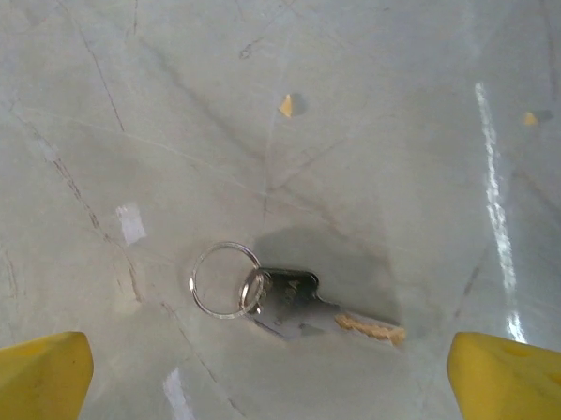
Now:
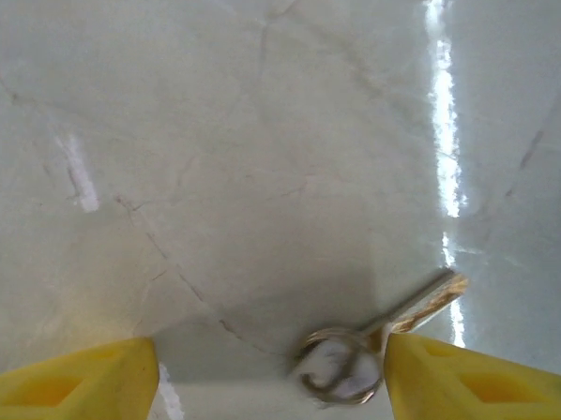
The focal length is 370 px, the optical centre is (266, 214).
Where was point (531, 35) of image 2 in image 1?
[459, 200]
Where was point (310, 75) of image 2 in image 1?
[296, 227]
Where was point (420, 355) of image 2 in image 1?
on the gripper
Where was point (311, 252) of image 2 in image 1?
[298, 351]
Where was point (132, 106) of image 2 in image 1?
[177, 244]
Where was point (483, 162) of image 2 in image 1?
[432, 289]
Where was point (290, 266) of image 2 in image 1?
[282, 360]
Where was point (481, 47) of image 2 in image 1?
[421, 208]
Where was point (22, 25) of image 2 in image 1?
[116, 196]
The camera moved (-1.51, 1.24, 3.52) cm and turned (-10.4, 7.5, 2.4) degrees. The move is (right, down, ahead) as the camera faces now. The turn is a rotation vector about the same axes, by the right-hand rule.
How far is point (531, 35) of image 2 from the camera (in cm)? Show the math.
In image 1: (459, 200)
Lens distortion: small
Corrected for the turn = (459, 200) rotated by (10.4, -7.5, -2.4) degrees = (403, 127)
Parallax in x = 403 - 531 = -128 px
Pixels from centre = 403 - 266 = 137 px
Depth = (focal length × move right - pixels from centre × move ahead) / parallax = (370 × (-1.51) - 137 × 3.52) / (-128) = (-558.7 - 482.24) / (-128) = -1040.94 / (-128) = 8.1 cm
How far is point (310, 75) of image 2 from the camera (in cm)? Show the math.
In image 1: (296, 227)
Lens distortion: small
Corrected for the turn = (296, 227) rotated by (10.4, -7.5, -2.4) degrees = (247, 159)
Parallax in y = 159 - 75 = 84 px
Pixels from centre = 159 - 214 = -55 px
Depth = (focal length × move down - pixels from centre × move ahead) / parallax = (370 × 1.24 - (-55) × 3.52) / 84 = (458.8 - (-193.6)) / 84 = 652.4 / 84 = 7.8 cm
